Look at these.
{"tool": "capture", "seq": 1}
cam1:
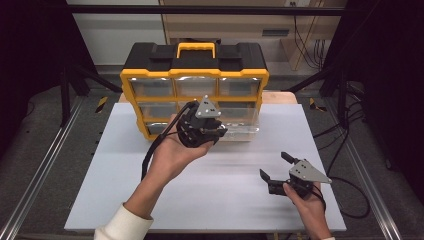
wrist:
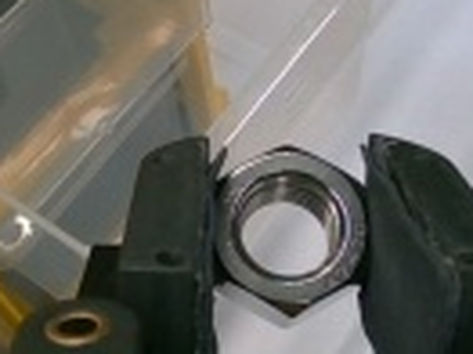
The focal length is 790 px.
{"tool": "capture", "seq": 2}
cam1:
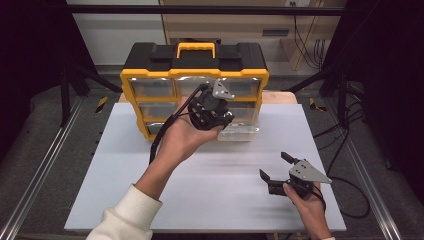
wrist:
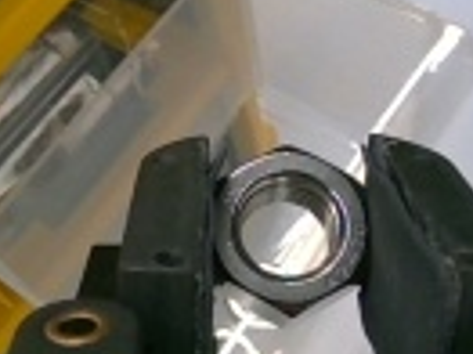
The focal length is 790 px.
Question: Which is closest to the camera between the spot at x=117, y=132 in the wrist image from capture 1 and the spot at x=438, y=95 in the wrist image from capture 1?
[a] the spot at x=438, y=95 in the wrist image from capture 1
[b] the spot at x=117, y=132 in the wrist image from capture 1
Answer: b

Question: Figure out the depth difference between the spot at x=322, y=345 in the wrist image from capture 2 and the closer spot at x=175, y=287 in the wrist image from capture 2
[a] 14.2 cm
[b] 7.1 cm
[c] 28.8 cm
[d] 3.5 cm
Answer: c

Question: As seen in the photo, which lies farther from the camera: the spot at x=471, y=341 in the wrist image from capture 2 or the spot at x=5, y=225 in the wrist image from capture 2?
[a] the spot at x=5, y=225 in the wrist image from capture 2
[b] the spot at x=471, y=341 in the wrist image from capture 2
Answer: a

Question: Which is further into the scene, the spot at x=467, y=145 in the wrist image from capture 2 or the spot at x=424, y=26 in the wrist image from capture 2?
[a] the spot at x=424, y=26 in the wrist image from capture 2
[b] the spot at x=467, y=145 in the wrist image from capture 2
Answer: b

